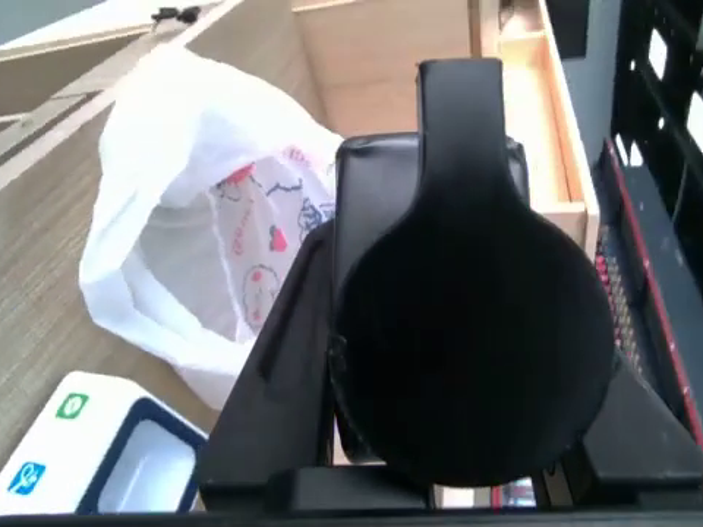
Okay, how far behind pixel (224, 215) does pixel (422, 50) sit? 20.5 cm
In this photo, does pixel (172, 457) lie less than 60 cm from the point the shot was taken from? yep
Camera-to-pixel (166, 242) range? 43.3 cm
please estimate depth for pixel (220, 344) 42.0 cm
Guess how far pixel (469, 34) is from the lens. 68.9 cm
Range to pixel (352, 97)? 78.5 cm
